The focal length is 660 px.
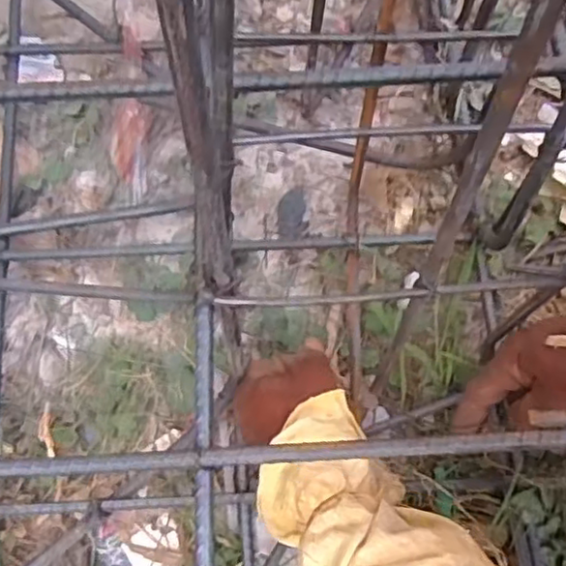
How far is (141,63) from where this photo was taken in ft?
1.95

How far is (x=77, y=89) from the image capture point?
354 millimetres

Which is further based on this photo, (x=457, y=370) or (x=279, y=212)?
(x=279, y=212)

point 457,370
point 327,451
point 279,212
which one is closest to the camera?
point 327,451

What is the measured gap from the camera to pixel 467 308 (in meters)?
0.54

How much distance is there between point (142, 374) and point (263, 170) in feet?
0.70

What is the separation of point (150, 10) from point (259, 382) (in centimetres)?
40.4

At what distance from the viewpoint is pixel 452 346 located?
0.51 metres

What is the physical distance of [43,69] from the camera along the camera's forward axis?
628 mm

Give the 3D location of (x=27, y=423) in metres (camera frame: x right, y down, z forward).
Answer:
(-0.194, 0.109, 0.502)

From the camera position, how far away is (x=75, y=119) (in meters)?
0.61

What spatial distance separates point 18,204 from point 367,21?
354mm

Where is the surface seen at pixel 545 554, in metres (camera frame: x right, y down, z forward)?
(0.179, 0.186, 0.426)

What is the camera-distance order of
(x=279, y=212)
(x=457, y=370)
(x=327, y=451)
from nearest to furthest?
1. (x=327, y=451)
2. (x=457, y=370)
3. (x=279, y=212)

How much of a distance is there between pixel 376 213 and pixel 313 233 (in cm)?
5.7

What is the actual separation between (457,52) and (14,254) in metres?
0.39

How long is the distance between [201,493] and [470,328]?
0.32m

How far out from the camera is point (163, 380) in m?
0.51

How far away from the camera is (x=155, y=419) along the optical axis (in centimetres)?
50.3

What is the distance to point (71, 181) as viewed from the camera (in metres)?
0.59

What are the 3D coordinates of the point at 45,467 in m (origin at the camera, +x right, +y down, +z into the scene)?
(-0.100, 0.079, 0.277)
